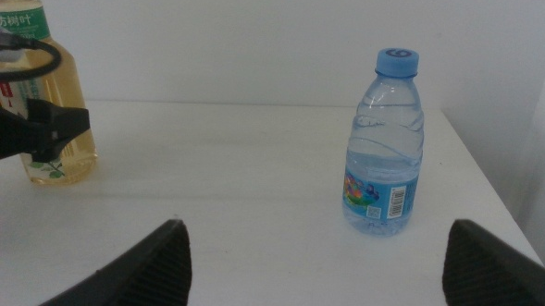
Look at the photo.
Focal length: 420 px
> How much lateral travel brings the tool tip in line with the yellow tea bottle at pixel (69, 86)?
22.9 cm left
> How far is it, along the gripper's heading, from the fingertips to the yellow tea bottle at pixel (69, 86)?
30.3 cm
